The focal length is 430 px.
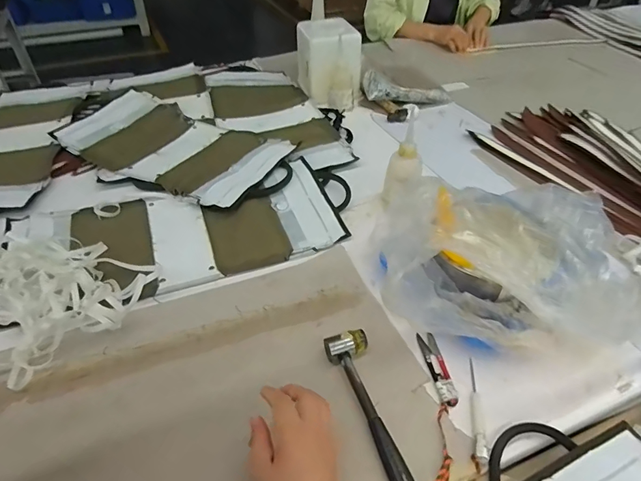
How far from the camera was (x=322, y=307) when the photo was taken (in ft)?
1.99

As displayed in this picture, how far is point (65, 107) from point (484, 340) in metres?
1.06

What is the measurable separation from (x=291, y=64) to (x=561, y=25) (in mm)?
1110

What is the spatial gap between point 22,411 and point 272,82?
92.8 centimetres

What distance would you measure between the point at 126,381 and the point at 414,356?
0.36m

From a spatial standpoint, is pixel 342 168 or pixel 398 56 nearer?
pixel 342 168

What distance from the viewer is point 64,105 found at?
1034 mm

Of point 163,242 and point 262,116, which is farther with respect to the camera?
point 262,116

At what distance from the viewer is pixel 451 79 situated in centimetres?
118.7

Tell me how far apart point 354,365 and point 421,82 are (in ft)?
2.92

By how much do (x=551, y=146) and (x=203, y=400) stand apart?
894 mm

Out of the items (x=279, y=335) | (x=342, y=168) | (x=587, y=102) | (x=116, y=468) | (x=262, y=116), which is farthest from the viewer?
(x=587, y=102)

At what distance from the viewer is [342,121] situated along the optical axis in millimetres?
1013

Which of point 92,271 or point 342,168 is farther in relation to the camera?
point 342,168

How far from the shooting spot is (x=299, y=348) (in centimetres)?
54.9

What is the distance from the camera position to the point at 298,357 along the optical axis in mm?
538

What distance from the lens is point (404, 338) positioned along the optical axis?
56.0cm

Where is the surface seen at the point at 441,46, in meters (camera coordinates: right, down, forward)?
(0.398, -0.639, 1.406)

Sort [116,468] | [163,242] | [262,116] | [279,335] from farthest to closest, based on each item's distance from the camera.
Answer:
[262,116]
[163,242]
[279,335]
[116,468]

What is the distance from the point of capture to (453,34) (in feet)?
4.57

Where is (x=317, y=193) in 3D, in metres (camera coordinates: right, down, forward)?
(-0.005, -0.086, 0.774)

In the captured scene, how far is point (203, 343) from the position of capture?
561mm

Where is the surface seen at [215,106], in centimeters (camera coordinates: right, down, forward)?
(-25.6, -32.6, 104.0)
